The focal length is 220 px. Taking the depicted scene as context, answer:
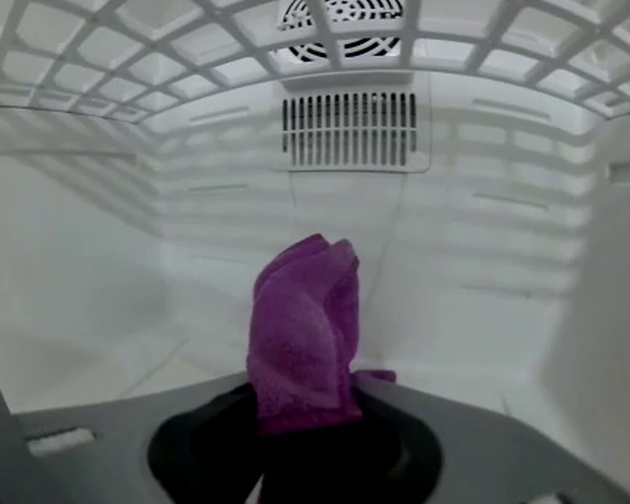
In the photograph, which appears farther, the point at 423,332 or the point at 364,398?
the point at 423,332

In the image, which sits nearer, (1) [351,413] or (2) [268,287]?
(1) [351,413]

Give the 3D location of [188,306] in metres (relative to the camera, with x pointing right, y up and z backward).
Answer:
(-0.121, -0.052, -0.191)

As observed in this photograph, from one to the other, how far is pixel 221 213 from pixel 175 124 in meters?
0.091

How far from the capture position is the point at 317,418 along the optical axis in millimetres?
67

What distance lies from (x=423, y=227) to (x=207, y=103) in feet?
0.593

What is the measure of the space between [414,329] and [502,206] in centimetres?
9.8

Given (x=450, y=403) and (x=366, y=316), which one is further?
(x=366, y=316)

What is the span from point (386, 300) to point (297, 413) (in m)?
0.098

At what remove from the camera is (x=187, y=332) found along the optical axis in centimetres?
19.1

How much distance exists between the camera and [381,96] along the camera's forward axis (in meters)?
0.120

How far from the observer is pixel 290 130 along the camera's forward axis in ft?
0.454

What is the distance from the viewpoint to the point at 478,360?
13.2 cm

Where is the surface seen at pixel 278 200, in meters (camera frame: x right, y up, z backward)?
(-0.025, 0.036, -0.151)

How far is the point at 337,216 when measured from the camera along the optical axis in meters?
0.143

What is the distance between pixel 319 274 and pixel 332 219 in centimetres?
5.4

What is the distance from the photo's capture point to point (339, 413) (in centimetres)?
6.8

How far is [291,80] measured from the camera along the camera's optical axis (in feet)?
0.424

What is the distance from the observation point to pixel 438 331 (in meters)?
0.139

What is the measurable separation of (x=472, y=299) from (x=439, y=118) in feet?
0.375

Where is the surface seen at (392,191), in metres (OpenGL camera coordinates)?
(0.048, 0.037, -0.132)
